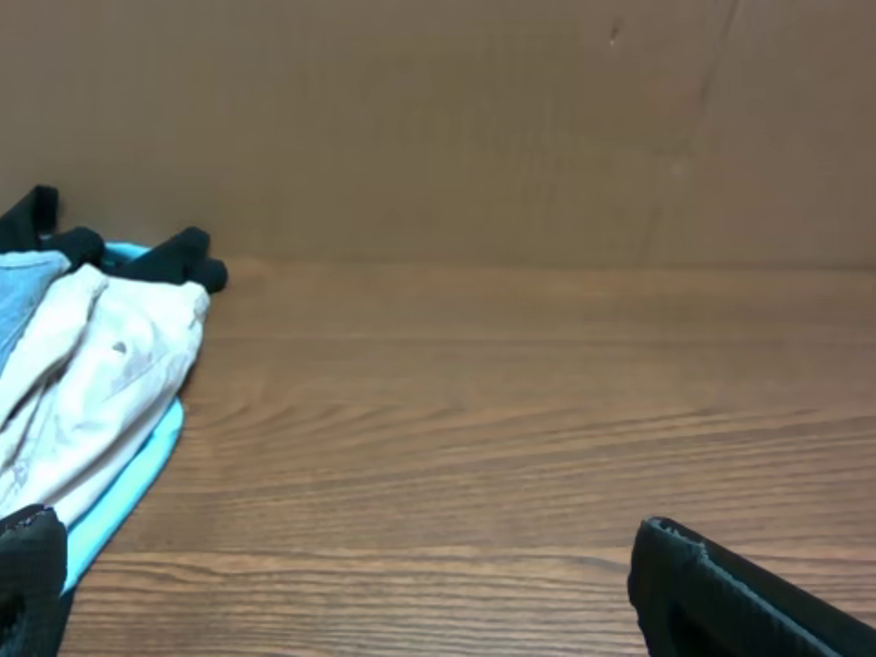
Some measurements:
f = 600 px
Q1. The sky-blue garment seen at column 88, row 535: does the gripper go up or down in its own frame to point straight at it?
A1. down

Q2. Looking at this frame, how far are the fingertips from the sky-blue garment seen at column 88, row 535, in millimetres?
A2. 244 mm

